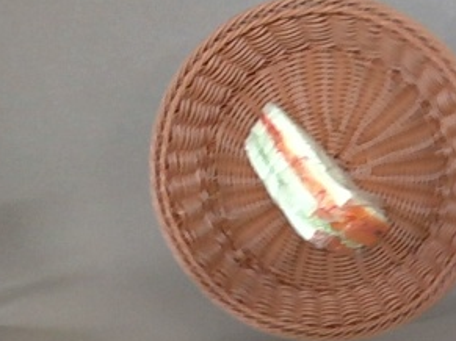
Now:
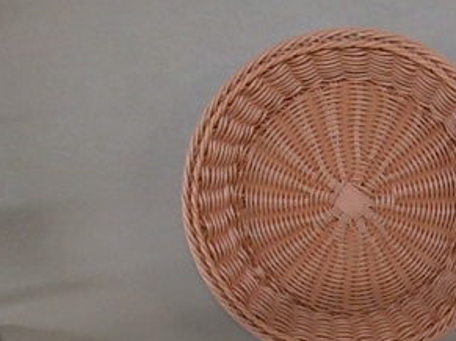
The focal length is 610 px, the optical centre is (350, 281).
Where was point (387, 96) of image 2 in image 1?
[354, 61]
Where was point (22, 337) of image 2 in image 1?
[16, 336]
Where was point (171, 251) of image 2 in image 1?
[151, 240]
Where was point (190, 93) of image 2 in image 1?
[151, 76]
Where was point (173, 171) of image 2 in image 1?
[143, 159]
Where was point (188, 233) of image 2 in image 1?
[162, 223]
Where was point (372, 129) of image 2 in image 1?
[341, 97]
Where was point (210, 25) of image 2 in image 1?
[164, 3]
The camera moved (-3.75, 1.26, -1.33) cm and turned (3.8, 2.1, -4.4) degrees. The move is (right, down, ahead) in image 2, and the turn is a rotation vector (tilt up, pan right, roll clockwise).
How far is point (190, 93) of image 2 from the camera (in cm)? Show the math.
In image 1: (151, 76)
Lens distortion: small
Corrected for the turn = (151, 76) rotated by (-3.8, -2.1, 4.4) degrees = (145, 103)
Parallax in x = 145 - 190 = -45 px
Pixels from centre = 145 - 350 = -205 px
Depth = (focal length * move right - pixels from centre * move ahead) / parallax = (610 * (-3.75) - (-205) * (-1.33)) / (-45) = (-2287.5 - 272.65) / (-45) = -2560.15 / (-45) = 56.9 cm
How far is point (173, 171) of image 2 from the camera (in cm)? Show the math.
In image 1: (143, 159)
Lens distortion: small
Corrected for the turn = (143, 159) rotated by (-3.8, -2.1, 4.4) degrees = (129, 183)
Parallax in x = 129 - 173 = -44 px
Pixels from centre = 129 - 350 = -221 px
Depth = (focal length * move right - pixels from centre * move ahead) / parallax = (610 * (-3.75) - (-221) * (-1.33)) / (-44) = (-2287.5 - 293.93) / (-44) = -2581.43 / (-44) = 58.7 cm
